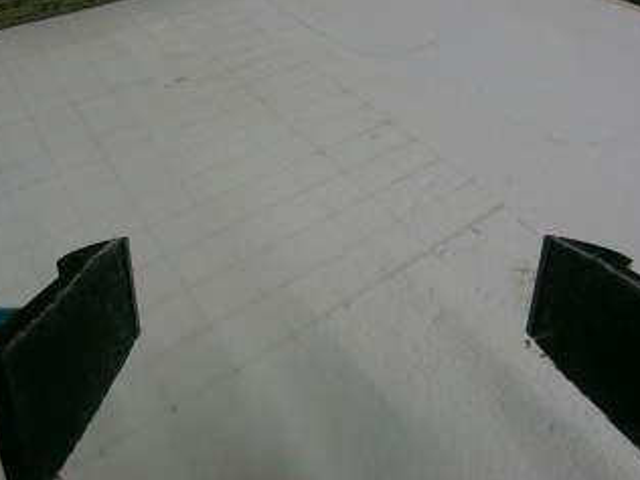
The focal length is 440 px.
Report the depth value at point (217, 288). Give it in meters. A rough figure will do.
0.17 m

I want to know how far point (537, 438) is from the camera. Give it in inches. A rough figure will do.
6 in

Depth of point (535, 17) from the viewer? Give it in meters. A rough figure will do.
0.35 m

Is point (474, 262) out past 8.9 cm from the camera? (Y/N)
Y

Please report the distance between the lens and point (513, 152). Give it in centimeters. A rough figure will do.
24 cm

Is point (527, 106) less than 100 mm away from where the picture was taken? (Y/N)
N

